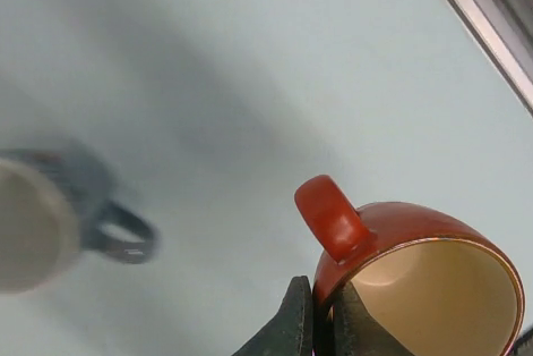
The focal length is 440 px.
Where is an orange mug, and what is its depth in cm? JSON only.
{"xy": [430, 279], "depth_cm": 16.5}
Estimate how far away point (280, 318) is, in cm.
10.7
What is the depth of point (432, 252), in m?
0.162
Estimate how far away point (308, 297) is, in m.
0.123
